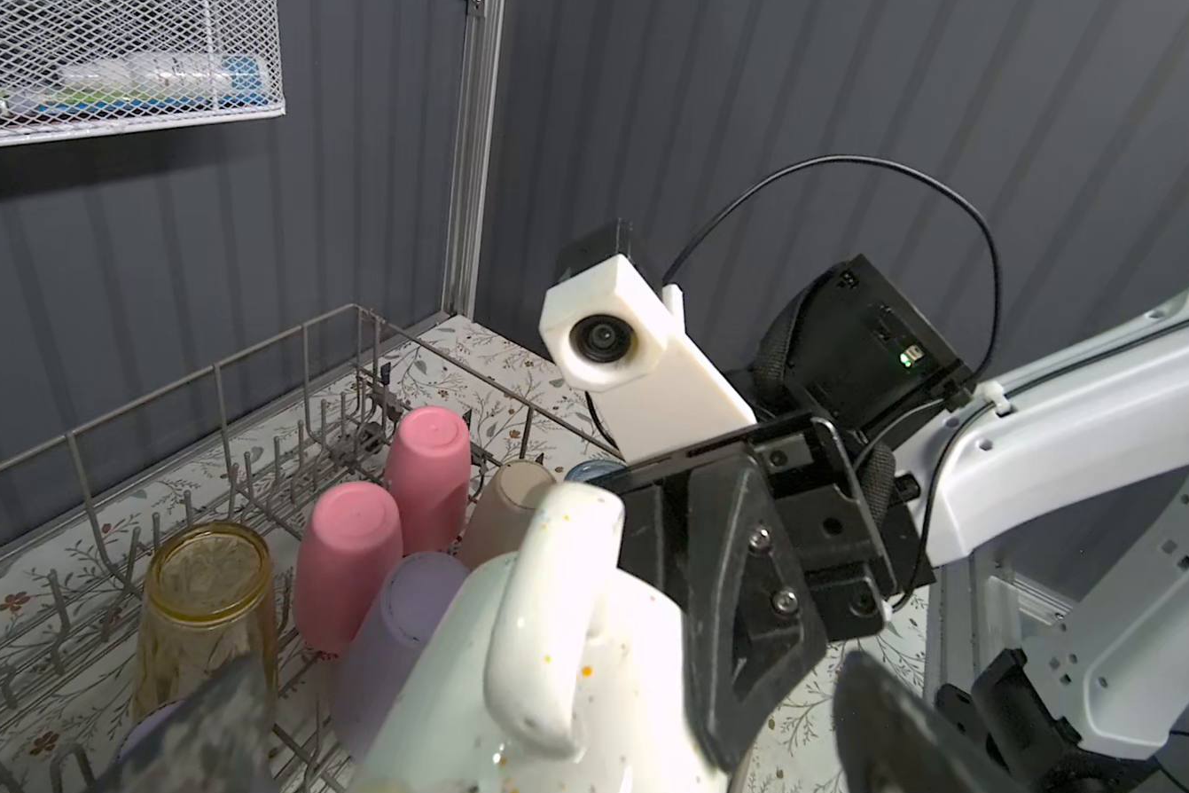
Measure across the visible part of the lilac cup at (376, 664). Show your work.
Real span ~ 14.0 cm
Edges: (337, 735), (439, 553)
Span in pixels = sqrt((439 - 337)**2 + (735 - 553)**2) = 209 px
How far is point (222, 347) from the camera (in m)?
0.655
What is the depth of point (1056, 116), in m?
0.532
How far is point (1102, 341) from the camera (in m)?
0.286
